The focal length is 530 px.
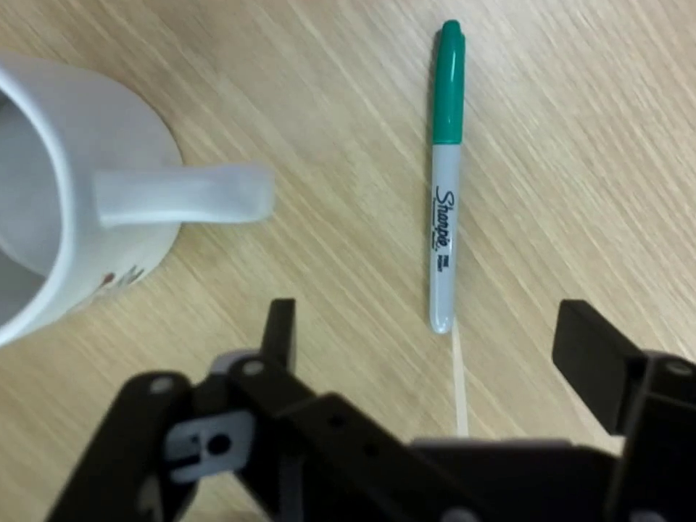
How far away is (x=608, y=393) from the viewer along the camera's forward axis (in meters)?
0.135

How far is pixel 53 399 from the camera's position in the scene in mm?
250

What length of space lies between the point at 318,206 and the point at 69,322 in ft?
0.423

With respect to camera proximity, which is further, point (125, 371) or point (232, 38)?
point (125, 371)

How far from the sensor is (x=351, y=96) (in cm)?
23.6

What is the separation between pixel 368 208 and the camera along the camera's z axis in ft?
0.803

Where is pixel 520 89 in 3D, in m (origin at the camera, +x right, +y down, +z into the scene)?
(0.076, -0.076, 0.240)

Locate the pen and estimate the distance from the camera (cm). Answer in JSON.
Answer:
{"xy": [446, 181], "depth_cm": 23.8}

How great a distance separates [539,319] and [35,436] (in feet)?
0.820

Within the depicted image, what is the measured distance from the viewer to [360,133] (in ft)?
0.783

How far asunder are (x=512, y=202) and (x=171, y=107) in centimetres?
15.9

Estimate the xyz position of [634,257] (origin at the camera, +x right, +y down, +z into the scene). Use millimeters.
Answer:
(134, -2, 257)

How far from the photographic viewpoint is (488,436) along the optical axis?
26.9 cm

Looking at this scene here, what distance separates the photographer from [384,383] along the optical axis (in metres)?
0.260

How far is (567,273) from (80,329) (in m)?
0.231

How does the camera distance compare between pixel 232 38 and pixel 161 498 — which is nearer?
pixel 161 498

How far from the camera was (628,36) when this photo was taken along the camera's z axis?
0.785ft

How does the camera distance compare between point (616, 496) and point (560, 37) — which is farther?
point (560, 37)
